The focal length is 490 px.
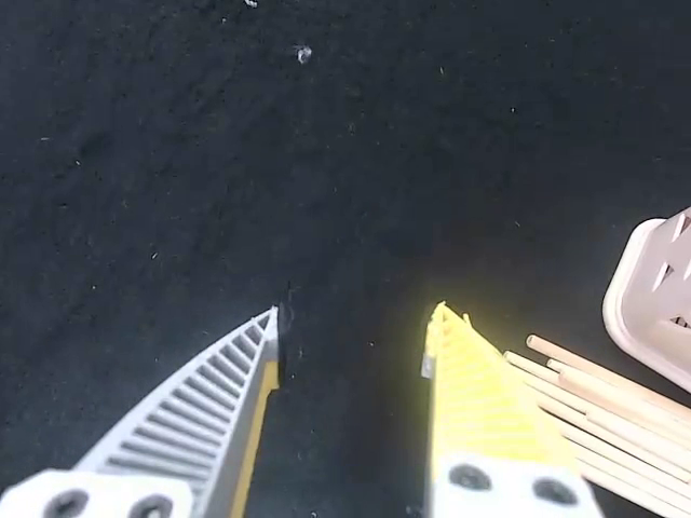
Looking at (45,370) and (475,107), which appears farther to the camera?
(475,107)

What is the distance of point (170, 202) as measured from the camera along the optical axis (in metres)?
0.22

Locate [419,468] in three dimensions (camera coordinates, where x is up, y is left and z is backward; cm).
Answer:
(-8.6, -3.5, -19.6)

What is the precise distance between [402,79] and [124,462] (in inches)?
8.60

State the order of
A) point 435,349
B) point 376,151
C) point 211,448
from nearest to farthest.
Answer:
point 211,448 → point 435,349 → point 376,151

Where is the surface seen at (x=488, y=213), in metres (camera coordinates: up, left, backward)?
(0.018, -0.073, -0.231)

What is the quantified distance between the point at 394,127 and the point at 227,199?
0.09 meters

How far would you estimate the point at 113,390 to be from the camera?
19.3cm

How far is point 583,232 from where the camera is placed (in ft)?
0.77

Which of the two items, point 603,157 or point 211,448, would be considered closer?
point 211,448

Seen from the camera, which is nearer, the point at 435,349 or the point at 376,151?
the point at 435,349

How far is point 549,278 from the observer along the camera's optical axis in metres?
0.22

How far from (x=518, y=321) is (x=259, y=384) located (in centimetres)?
14.6

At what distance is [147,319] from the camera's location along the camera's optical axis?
20.2cm

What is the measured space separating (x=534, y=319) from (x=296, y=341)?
0.11 meters

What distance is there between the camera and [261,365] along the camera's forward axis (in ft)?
0.37

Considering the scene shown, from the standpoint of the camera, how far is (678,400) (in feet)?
0.70

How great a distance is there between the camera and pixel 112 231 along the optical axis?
211 millimetres

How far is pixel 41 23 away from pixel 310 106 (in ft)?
0.44

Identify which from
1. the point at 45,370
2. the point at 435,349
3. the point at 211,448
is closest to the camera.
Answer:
the point at 211,448

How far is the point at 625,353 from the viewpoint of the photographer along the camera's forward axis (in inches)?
8.59

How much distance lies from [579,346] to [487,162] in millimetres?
94

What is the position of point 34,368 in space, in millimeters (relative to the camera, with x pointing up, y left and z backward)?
(-45, 117, -192)
